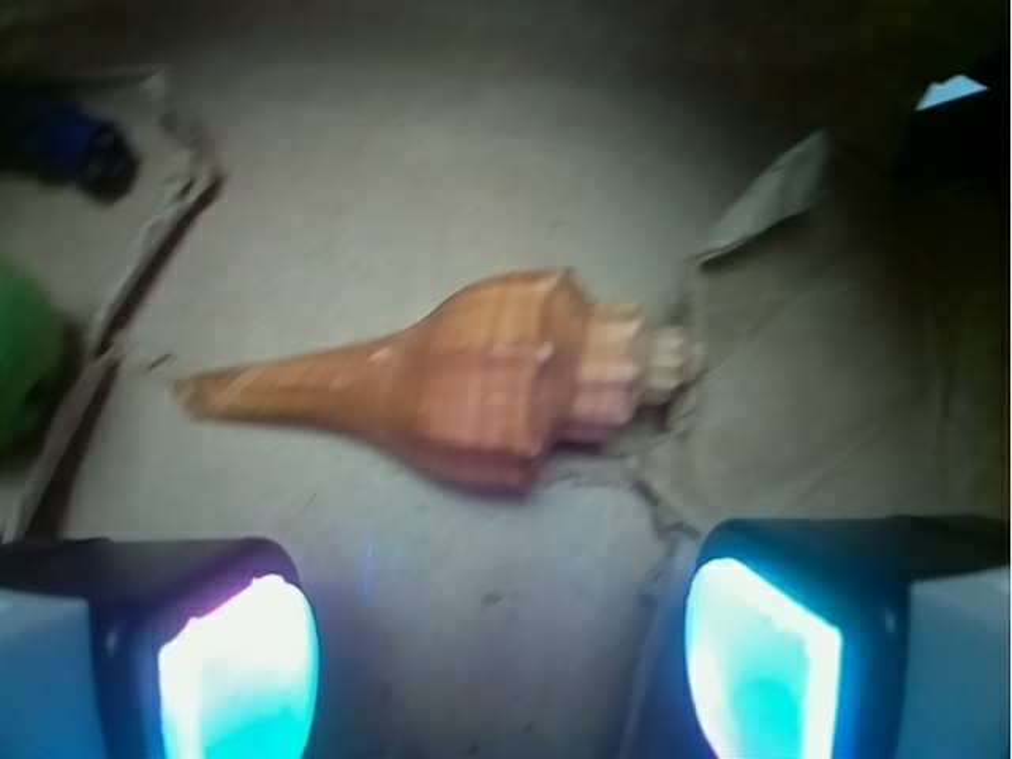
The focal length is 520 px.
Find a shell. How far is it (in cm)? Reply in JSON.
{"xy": [517, 367], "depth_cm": 7.0}
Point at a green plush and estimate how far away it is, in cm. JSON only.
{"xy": [29, 323], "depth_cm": 7.6}
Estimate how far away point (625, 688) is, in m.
0.081
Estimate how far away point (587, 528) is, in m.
0.089
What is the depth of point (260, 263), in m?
0.099
